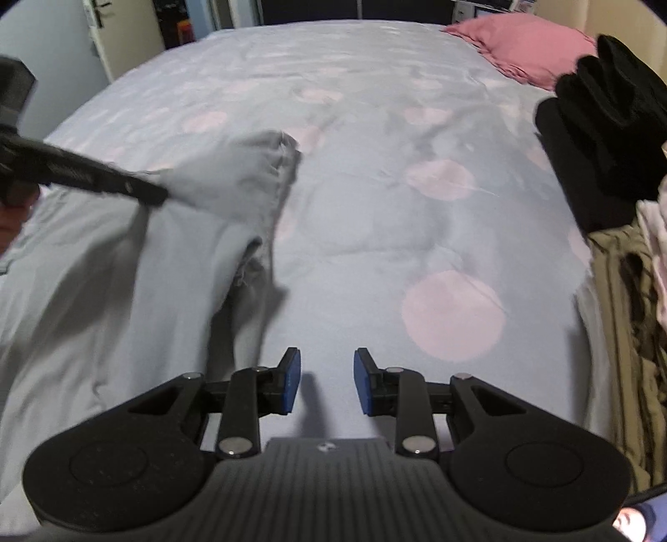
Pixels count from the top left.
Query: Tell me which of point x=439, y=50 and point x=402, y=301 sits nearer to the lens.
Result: Point x=402, y=301, it seems.
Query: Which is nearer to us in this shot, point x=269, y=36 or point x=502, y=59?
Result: That's point x=502, y=59.
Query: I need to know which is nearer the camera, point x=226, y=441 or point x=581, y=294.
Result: Point x=226, y=441 is the nearer one.
